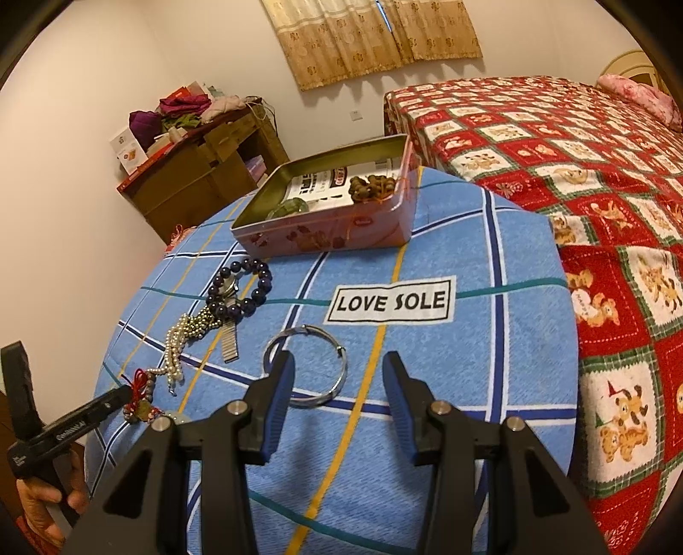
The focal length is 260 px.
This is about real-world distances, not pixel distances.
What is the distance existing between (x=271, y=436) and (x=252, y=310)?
0.18m

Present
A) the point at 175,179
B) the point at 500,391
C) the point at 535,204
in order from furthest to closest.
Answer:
the point at 175,179
the point at 535,204
the point at 500,391

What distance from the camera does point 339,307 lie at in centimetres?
20.4

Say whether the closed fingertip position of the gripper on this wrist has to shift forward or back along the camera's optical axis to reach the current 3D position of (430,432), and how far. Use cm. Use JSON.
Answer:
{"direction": "back", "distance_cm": 6.1}

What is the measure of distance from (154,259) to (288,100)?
1.57 m

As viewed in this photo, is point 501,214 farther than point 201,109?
No

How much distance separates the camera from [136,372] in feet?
0.76

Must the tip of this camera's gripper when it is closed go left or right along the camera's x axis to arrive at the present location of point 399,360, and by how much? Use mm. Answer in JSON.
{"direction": "right", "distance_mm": 28}

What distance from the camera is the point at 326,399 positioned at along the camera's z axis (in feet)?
0.51

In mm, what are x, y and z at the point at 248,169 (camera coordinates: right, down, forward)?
(-535, -769, 1457)

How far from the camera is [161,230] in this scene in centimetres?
125.8

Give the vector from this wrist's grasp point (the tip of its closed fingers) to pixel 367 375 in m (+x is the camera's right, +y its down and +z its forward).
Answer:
(0.020, 0.016, 0.028)

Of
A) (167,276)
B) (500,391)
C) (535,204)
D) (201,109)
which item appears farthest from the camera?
(201,109)

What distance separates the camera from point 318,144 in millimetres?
1990

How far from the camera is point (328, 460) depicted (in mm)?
125

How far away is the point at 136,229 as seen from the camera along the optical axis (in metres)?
1.12

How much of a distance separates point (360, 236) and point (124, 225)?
144.6cm

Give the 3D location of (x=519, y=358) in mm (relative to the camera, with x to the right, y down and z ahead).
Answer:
(100, 36, 112)

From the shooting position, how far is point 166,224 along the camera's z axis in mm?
1229

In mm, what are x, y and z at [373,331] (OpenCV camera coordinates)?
(27, 28, 177)

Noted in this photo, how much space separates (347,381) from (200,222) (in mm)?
1351

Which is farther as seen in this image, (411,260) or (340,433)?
(411,260)

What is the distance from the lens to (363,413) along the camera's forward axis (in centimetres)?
13.9

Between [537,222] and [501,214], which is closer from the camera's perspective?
[537,222]

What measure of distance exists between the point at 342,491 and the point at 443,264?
164 millimetres

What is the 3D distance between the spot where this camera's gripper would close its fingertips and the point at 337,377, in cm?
4.0

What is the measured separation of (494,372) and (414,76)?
2.26 meters
